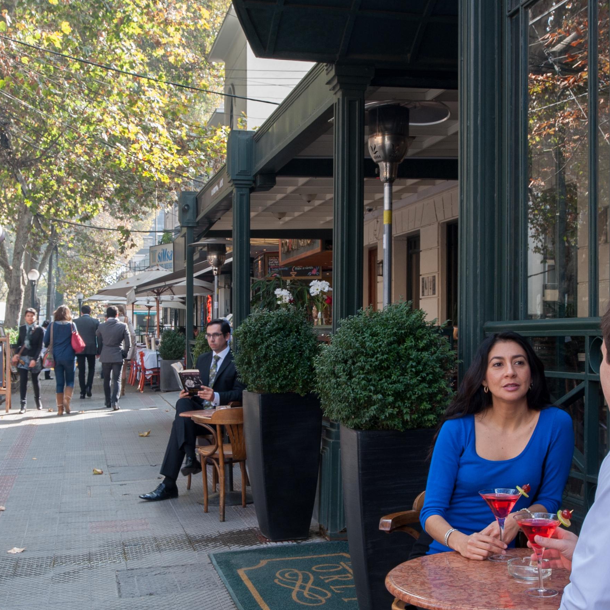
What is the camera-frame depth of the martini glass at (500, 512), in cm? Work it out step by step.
Edges: (500, 487), (502, 560)
Real span across the line of sight ≈ 23.2 cm
Apparent span = √((502 − 500)² + (560 − 487)²) = 73 px
Focal length ≈ 1000 px
Distance from the camera = focal length × real span ÷ apparent span = 1000 × 23.2 ÷ 73 = 317.8 cm
